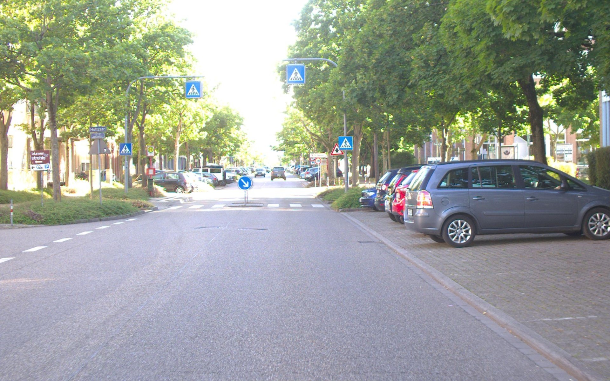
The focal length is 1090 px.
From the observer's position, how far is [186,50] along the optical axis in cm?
5736

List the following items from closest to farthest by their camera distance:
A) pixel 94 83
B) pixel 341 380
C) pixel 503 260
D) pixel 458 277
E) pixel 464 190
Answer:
pixel 341 380
pixel 458 277
pixel 503 260
pixel 464 190
pixel 94 83

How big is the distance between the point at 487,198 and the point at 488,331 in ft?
32.2

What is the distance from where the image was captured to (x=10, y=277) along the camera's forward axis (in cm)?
1719

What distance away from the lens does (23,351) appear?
9549mm

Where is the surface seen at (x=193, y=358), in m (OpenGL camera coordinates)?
(-0.91, -1.42, -9.05)

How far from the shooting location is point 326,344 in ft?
31.8

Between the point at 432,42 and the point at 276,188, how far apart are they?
15.7 meters

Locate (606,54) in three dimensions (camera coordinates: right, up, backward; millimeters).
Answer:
(6747, 2930, -24209)

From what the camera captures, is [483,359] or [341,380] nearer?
[341,380]

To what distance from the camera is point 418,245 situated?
21.9m

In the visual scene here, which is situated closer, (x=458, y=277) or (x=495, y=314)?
(x=495, y=314)

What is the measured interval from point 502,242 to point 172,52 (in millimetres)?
39289

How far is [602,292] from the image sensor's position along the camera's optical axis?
1303cm

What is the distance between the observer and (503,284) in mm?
14246

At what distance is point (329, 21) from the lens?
61681 mm

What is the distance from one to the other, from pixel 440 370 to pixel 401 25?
27.1m

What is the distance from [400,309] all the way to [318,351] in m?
3.17

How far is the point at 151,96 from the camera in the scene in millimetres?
57892

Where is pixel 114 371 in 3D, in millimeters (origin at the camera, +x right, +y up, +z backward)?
(-1433, -1399, -8288)

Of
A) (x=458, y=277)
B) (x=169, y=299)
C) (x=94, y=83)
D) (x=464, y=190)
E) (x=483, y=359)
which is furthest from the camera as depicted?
(x=94, y=83)

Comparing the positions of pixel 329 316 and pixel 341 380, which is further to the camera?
pixel 329 316

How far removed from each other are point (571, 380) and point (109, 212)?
103ft
